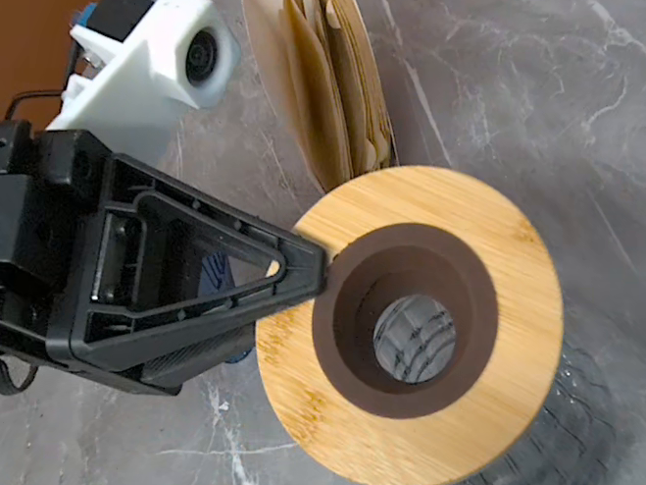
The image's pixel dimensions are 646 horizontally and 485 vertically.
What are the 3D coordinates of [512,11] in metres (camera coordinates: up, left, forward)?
(0.151, -0.139, 0.494)

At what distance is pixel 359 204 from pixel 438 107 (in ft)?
0.902

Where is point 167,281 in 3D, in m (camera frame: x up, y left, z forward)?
(-0.015, 0.054, 0.240)

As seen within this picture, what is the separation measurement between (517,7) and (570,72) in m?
0.080

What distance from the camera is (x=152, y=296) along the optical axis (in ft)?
0.759

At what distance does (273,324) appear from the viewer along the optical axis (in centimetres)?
22.0

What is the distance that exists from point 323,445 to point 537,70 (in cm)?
33.5

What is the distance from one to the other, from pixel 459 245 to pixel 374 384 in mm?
50

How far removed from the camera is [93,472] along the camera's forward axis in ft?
1.530

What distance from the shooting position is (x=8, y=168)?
0.711ft

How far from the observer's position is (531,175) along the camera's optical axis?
0.411 meters

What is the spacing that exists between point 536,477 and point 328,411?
115 mm

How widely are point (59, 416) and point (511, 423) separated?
423mm

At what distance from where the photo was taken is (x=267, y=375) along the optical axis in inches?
8.46

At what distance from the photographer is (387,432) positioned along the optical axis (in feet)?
0.639

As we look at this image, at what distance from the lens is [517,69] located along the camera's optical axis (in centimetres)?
46.3

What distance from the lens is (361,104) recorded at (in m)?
0.438

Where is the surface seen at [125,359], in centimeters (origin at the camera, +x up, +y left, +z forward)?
(-3.8, 6.3, 22.0)
